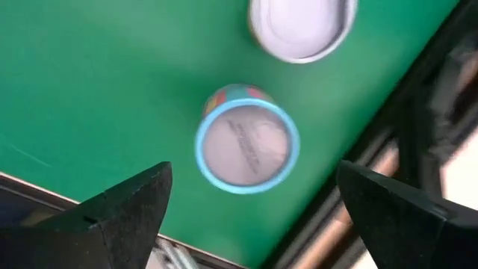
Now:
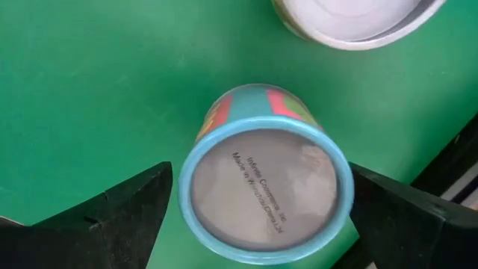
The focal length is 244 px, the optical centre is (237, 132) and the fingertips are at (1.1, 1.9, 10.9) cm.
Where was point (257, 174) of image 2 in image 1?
[242, 134]
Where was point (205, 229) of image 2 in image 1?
[210, 171]
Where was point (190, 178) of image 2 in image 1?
[201, 135]
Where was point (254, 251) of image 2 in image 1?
[239, 186]
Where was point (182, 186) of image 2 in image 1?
[196, 140]
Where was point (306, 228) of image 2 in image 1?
[273, 169]
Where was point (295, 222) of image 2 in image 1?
[265, 165]
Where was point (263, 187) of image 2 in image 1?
[245, 142]
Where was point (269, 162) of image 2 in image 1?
[248, 126]
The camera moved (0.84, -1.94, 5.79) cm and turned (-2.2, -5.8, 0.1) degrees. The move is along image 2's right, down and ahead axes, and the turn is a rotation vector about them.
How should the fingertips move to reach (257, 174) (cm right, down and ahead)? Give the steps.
In image 1: (242, 134)
Lens distortion: small
Without the rotation = (242, 134) rotated by (2.2, 5.8, -0.1) degrees = (267, 125)
Shift in y = 125 - 174 = -49 px
Pixels from centre = 125 - 132 = -7 px
Depth = (focal length × move down - pixels from centre × move ahead) / shift = (244 × (-1.94) - (-7) × 5.79) / (-49) = (-473.36 - (-40.53)) / (-49) = -432.83 / (-49) = 8.8 cm
Right of the camera = (x - centre x) × depth / focal length = (257 - 237) × 8.8 / 244 = 0.7 cm
Down from the camera = (y - centre y) × depth / focal length = (174 - 132) × 8.8 / 244 = 1.5 cm
Offset = (right, down, depth) - fingertips = (0.7, 1.5, 8.8) - (1.1, 1.9, 10.9) = (-0.4, -0.4, -2.1) cm
Between the fingers? maybe
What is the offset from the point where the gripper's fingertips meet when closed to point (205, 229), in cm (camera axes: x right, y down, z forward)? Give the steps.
In image 1: (210, 171)
Lens distortion: small
Without the rotation = (210, 171) rotated by (2.2, 5.8, -0.1) degrees = (235, 161)
Shift in y = 161 - 229 = -68 px
Pixels from centre = 161 - 132 = 29 px
Depth = (focal length × move down - pixels from centre × move ahead) / shift = (244 × (-1.94) - 29 × 5.79) / (-68) = (-473.36 - 167.91) / (-68) = -641.27 / (-68) = 9.4 cm
Right of the camera = (x - centre x) × depth / focal length = (205 - 237) × 9.4 / 244 = -1.2 cm
Down from the camera = (y - centre y) × depth / focal length = (229 - 132) × 9.4 / 244 = 3.7 cm
Offset = (right, down, depth) - fingertips = (-1.2, 3.7, 9.4) - (1.1, 1.9, 10.9) = (-2.3, 1.8, -1.5) cm
Between the fingers? maybe
